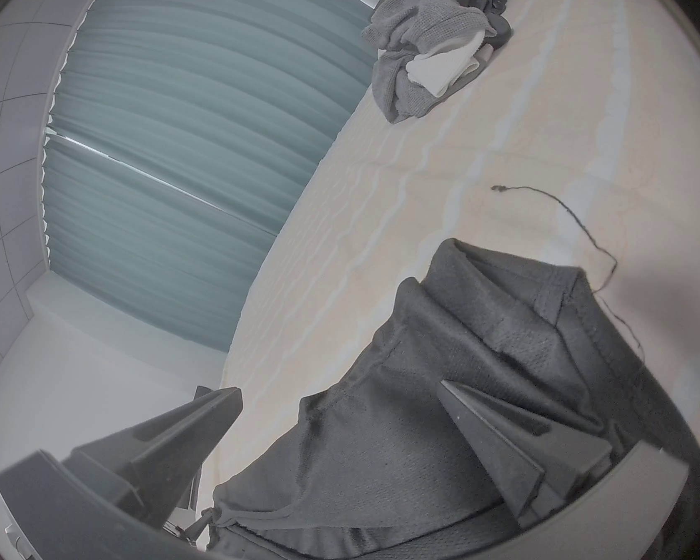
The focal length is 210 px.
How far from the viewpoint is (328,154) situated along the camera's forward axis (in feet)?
3.014

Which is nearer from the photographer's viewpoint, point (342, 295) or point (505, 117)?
point (505, 117)

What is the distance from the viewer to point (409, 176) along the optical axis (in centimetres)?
20.1

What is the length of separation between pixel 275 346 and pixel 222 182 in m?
1.412

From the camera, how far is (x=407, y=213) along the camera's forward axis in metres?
0.180

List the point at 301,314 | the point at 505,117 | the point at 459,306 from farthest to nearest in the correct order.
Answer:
1. the point at 301,314
2. the point at 505,117
3. the point at 459,306

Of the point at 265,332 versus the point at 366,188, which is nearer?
the point at 366,188

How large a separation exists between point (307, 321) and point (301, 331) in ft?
0.056

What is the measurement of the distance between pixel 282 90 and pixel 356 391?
5.151ft

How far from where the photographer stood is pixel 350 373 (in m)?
0.140

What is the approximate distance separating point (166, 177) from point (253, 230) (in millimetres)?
766

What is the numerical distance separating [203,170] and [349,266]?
1.541 m

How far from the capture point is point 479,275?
0.296 ft

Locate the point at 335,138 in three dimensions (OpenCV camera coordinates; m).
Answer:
(-0.086, -0.918, 1.253)

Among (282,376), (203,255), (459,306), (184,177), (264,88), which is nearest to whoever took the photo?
(459,306)

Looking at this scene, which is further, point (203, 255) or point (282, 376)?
point (203, 255)

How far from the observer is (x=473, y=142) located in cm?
14.0

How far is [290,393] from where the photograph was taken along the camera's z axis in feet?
0.735

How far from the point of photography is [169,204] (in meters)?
1.225

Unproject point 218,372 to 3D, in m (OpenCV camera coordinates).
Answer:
(-1.427, 1.010, 1.992)

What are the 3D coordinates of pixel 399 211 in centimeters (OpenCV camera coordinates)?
(4.6, -6.3, 19.4)

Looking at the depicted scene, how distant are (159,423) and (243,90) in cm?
162.1

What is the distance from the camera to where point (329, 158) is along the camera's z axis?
820 millimetres
